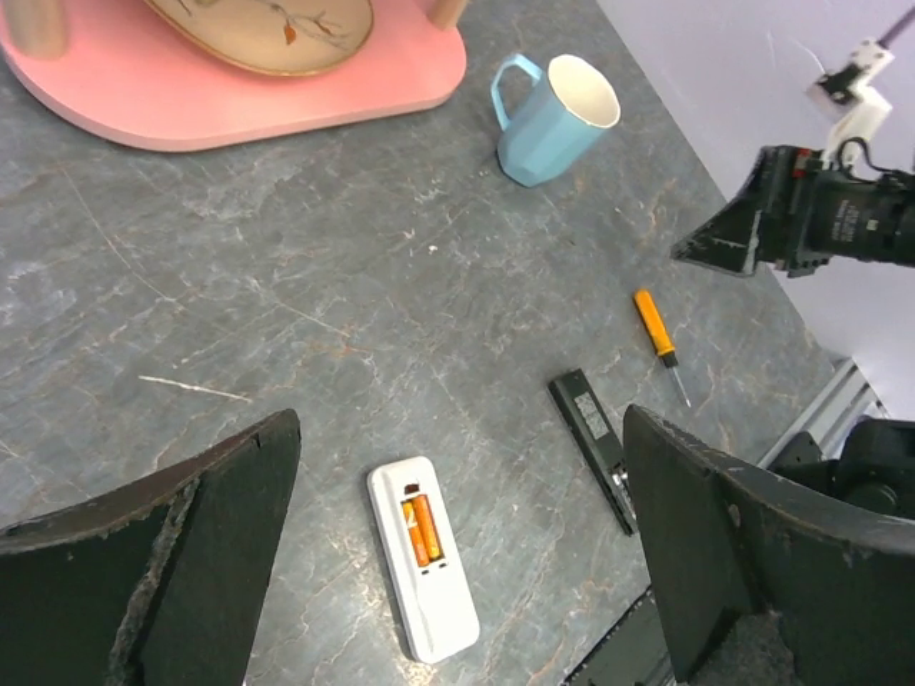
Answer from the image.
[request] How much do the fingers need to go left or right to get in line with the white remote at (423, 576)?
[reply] Estimate: 26 mm to the left.
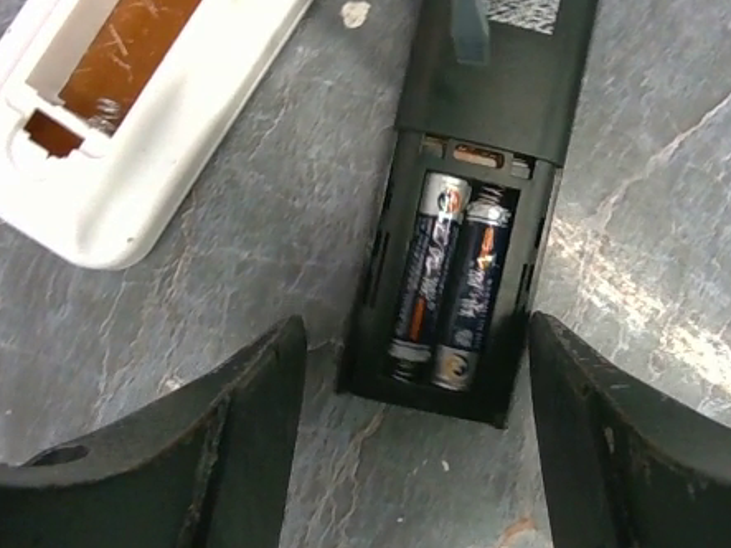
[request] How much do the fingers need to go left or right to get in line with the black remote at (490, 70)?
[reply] Estimate: 17 mm to the right.
